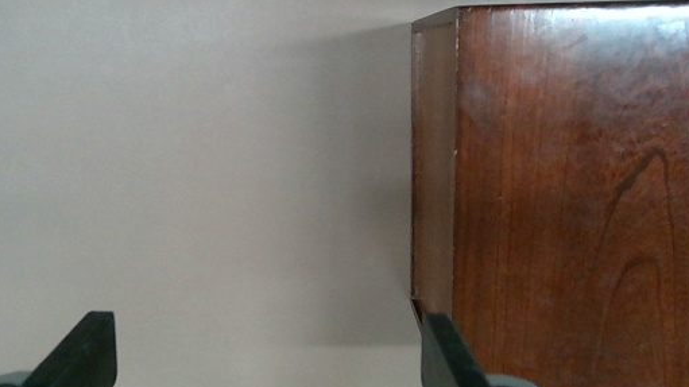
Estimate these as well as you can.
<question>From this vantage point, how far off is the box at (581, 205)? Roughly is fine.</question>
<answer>Looking through the camera, the box is about 42 centimeters away.</answer>
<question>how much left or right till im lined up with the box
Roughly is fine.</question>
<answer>The horizontal offset in the image from the tool tip to the box is 24 centimeters to the right.</answer>
